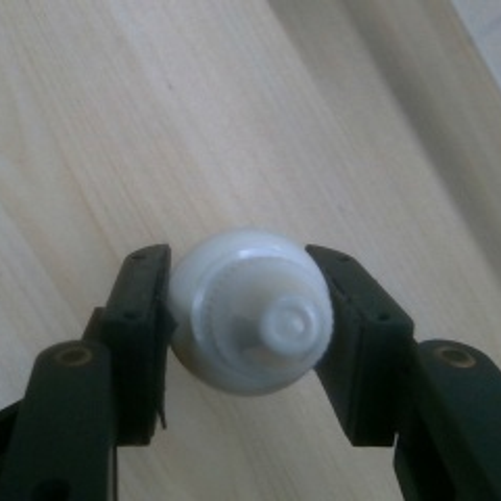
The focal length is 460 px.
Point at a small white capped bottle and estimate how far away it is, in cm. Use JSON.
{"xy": [251, 312], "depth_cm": 7.3}
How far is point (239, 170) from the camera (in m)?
0.144
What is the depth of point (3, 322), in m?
0.135
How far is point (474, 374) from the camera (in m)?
0.064
